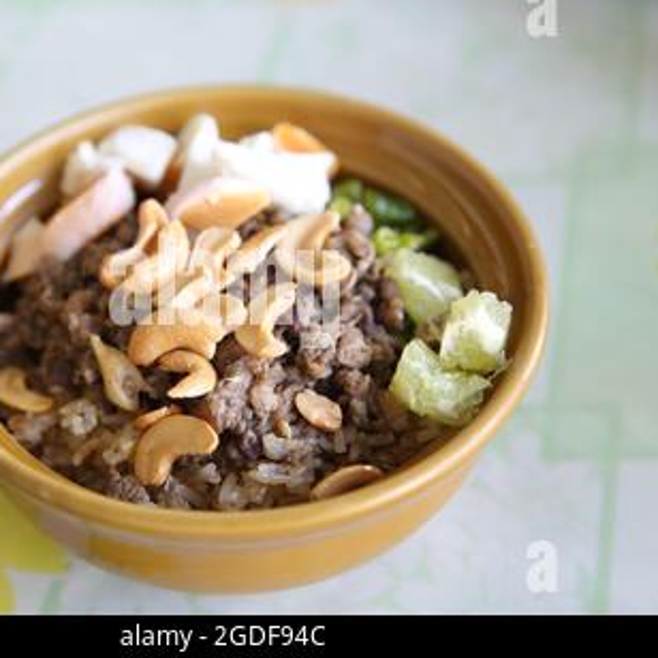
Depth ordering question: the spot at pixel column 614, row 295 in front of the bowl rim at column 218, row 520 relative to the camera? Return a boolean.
False
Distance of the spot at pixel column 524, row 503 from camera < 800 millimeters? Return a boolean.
True
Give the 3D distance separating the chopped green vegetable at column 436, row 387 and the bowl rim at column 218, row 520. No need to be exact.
63 millimeters.
